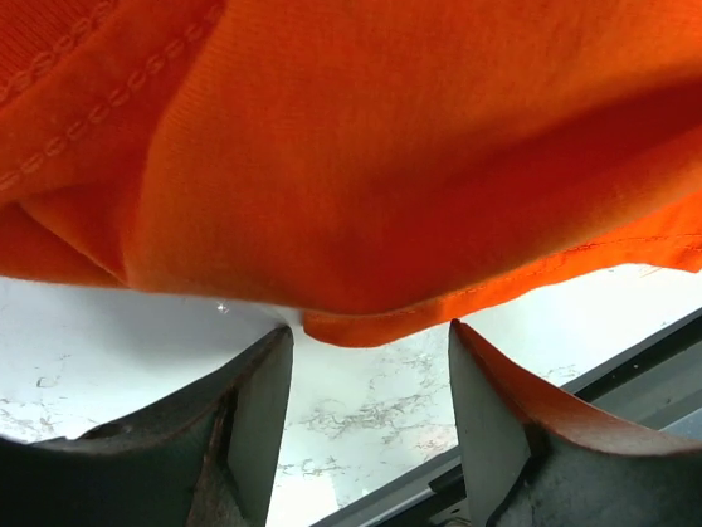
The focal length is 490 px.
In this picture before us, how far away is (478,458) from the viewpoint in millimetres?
104

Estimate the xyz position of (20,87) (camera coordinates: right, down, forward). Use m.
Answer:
(-0.042, -0.023, 0.065)

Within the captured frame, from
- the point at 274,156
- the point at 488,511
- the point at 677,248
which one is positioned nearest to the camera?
the point at 274,156

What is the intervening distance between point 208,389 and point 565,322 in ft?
0.52

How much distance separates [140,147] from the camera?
7.2cm

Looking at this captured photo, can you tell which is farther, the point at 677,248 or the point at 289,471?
the point at 289,471

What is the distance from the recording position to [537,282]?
0.16 m

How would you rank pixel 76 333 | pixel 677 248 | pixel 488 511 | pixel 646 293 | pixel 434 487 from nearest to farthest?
1. pixel 488 511
2. pixel 76 333
3. pixel 677 248
4. pixel 646 293
5. pixel 434 487

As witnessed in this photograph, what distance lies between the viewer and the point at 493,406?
0.301ft

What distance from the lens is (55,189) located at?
72 mm

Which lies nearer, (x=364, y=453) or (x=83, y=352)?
(x=83, y=352)

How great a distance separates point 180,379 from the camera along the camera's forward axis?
0.496ft

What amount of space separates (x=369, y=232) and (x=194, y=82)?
1.04 inches

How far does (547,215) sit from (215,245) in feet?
0.13

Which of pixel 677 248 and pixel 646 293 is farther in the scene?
pixel 646 293

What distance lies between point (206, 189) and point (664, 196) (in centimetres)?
5.2

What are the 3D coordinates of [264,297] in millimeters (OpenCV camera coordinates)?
(-12, 5, 69)

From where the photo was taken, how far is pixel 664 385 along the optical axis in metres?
0.28

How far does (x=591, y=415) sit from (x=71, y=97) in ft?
0.30

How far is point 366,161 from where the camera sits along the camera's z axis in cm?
5.7

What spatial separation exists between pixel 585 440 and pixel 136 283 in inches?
2.61

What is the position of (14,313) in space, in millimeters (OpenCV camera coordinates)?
(-78, 12, 117)

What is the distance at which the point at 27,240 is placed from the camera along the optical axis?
0.08 m
